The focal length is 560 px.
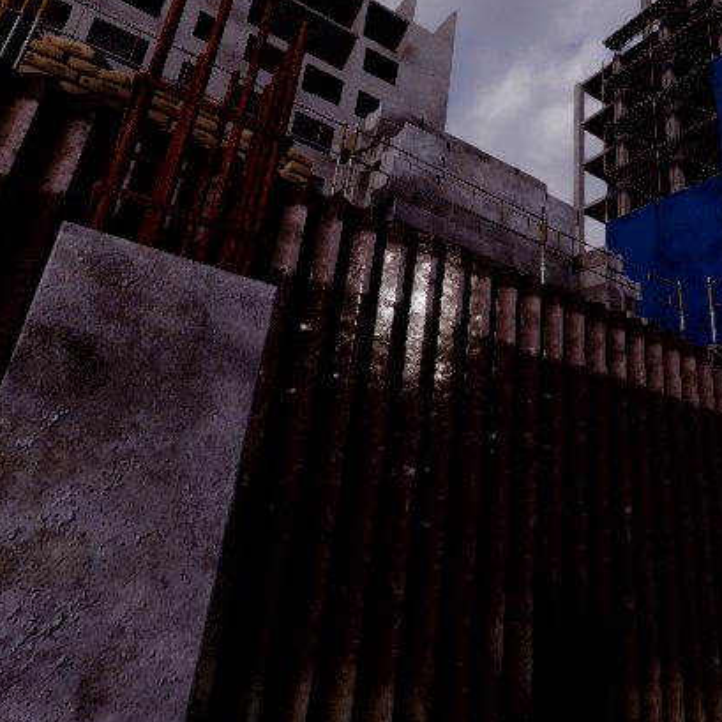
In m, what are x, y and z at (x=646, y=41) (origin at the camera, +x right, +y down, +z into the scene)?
(21.12, -23.63, 37.77)

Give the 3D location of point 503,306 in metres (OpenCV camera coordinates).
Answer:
(2.18, -0.87, 8.36)

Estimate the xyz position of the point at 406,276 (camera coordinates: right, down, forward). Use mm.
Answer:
(646, -1206, 7609)

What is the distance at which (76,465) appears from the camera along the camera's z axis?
1451mm

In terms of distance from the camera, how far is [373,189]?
9.01 m

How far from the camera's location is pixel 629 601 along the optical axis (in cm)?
850

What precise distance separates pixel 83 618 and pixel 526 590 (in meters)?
7.21

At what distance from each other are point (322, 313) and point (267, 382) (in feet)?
3.53

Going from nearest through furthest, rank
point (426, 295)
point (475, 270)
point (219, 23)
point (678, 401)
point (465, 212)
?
point (219, 23)
point (426, 295)
point (475, 270)
point (465, 212)
point (678, 401)

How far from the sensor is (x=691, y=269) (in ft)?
97.9

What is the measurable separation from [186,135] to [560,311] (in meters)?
8.02

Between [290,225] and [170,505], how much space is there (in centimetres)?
572

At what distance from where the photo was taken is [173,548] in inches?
60.2

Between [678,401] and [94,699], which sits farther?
[678,401]

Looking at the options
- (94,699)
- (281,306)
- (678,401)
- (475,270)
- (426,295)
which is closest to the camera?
(94,699)

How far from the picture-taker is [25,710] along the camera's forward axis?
1.35m

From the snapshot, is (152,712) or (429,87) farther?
(429,87)

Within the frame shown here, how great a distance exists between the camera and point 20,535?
1.38 meters

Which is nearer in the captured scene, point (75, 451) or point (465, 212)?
point (75, 451)

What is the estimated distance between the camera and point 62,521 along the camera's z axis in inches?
56.0

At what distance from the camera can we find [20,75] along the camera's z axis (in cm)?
573

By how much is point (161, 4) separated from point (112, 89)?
33.9m

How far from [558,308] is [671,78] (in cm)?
3735
